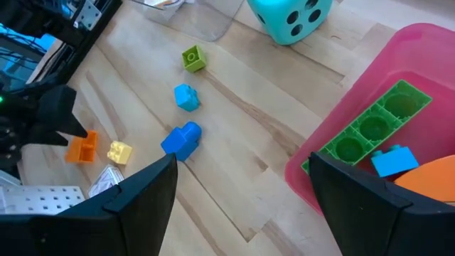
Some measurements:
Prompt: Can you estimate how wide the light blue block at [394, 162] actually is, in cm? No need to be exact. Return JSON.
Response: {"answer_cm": 2}

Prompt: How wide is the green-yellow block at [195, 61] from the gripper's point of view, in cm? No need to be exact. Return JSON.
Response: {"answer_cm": 4}

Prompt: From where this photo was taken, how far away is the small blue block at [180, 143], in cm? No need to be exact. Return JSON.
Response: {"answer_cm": 33}

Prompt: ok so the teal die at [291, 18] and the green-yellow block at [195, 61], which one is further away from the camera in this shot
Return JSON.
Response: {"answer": "green-yellow block"}

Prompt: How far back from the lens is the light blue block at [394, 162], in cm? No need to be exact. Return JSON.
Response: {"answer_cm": 21}

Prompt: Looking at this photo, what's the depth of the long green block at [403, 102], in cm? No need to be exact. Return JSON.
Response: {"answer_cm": 22}

